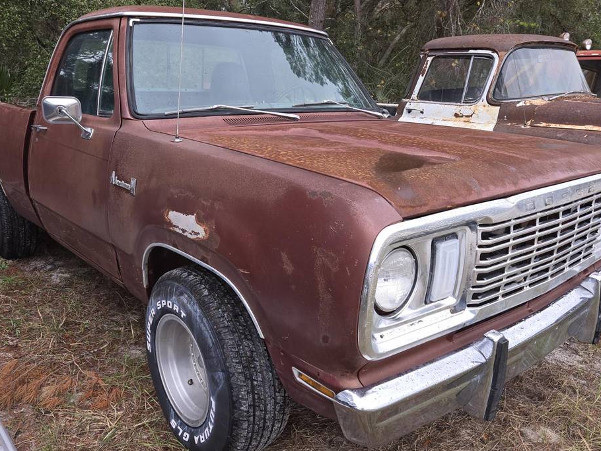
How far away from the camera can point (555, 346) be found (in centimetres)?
224

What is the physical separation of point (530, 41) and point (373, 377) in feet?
15.0

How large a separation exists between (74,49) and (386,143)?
2.05m

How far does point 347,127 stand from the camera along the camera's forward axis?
9.05 feet

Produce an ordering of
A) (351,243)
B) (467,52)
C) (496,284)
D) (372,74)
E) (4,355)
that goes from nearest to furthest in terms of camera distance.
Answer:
(351,243)
(496,284)
(4,355)
(467,52)
(372,74)

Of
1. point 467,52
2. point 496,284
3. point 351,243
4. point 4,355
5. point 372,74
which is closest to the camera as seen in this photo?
point 351,243

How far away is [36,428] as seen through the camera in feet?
7.66

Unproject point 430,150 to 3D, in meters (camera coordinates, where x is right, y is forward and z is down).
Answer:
(0.53, 2.19, -0.31)

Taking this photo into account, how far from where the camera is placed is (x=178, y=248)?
2.10 m

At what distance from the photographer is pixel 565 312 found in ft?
7.17

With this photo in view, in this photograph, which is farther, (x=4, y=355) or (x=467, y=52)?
(x=467, y=52)

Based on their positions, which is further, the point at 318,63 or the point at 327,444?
the point at 318,63

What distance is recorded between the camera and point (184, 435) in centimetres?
221

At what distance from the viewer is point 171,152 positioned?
215 cm

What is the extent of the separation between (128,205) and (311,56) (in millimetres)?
1525

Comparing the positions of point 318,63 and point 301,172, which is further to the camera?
point 318,63

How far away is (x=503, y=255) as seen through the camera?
1843 millimetres

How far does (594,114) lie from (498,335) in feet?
11.5

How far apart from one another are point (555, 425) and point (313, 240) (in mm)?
1824

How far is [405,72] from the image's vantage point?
37.7 ft

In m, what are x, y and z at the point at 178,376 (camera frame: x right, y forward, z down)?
(-0.55, 2.34, 0.68)

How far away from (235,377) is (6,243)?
299 centimetres

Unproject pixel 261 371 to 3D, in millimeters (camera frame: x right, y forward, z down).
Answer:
(-143, 1924, 534)
